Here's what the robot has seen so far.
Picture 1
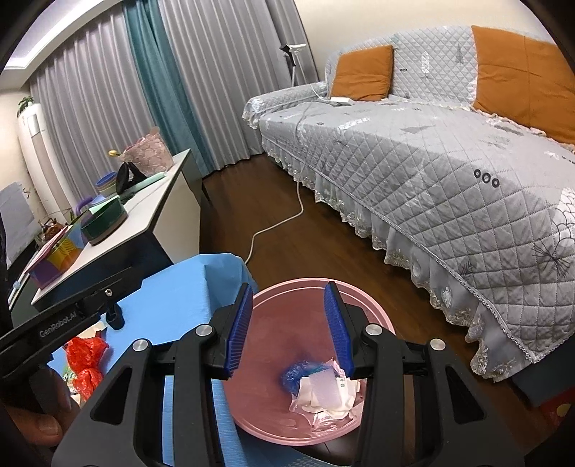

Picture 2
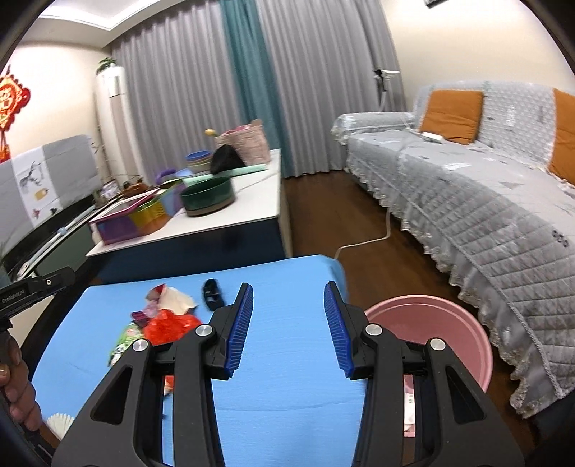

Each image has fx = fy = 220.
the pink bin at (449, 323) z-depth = 29.4 centimetres
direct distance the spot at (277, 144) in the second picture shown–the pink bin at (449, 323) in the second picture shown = 206.7 centimetres
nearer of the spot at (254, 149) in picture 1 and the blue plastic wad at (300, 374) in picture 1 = the blue plastic wad at (300, 374) in picture 1
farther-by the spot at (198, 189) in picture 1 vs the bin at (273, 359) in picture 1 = 76.2 centimetres
